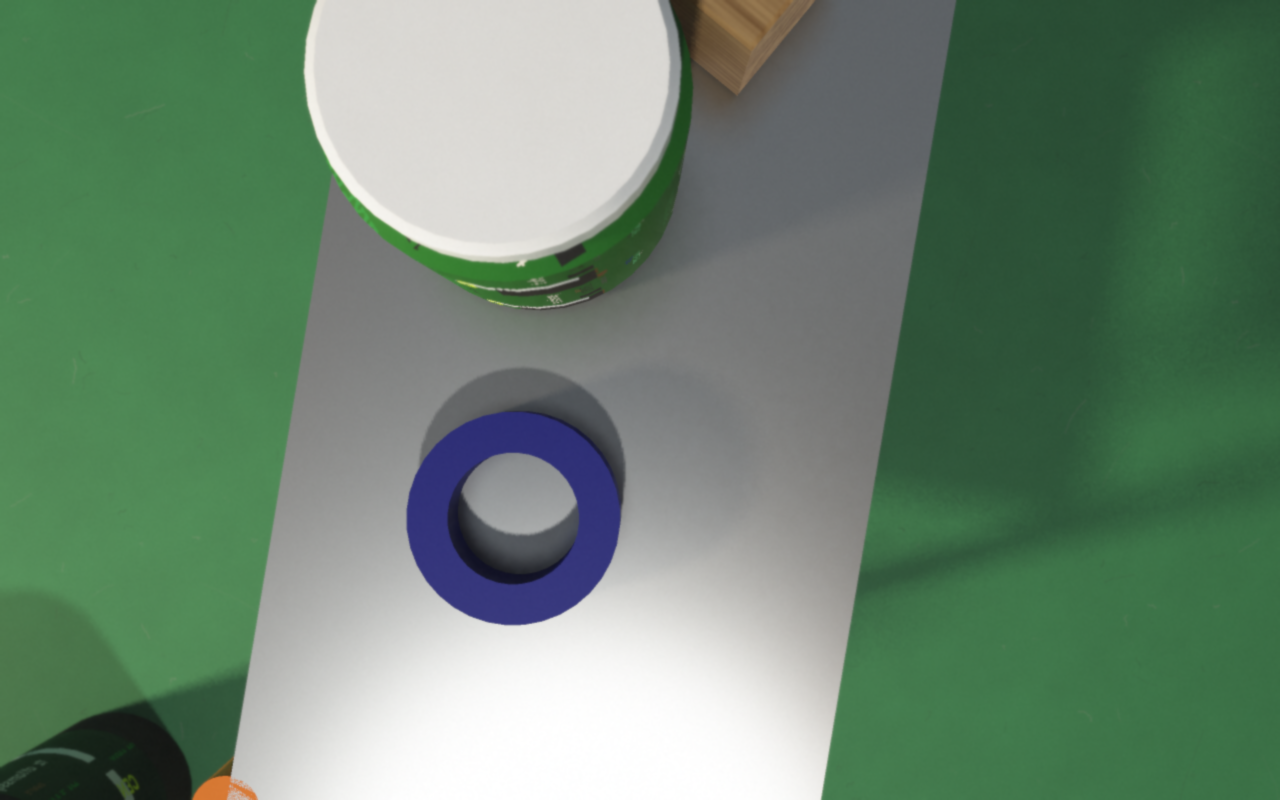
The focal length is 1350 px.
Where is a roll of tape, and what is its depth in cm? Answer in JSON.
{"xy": [453, 552], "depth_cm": 32.7}
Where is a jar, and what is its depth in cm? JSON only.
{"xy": [506, 135], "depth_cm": 23.3}
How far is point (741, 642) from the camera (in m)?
0.35
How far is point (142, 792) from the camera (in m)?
0.70
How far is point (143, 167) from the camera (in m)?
0.77
